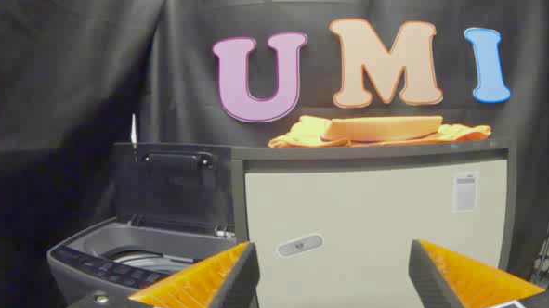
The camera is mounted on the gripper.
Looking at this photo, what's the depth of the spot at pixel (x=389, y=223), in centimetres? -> 34 cm
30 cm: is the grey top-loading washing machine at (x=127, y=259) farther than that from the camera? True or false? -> true
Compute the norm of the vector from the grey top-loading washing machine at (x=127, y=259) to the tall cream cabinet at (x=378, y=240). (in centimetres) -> 60 cm
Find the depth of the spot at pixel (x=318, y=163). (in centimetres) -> 35 cm
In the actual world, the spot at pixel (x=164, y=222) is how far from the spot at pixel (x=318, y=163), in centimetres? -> 48 cm
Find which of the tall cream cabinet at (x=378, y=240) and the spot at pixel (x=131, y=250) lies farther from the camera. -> the spot at pixel (x=131, y=250)
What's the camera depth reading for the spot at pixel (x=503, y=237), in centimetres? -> 33 cm
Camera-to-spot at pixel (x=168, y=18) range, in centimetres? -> 91 cm
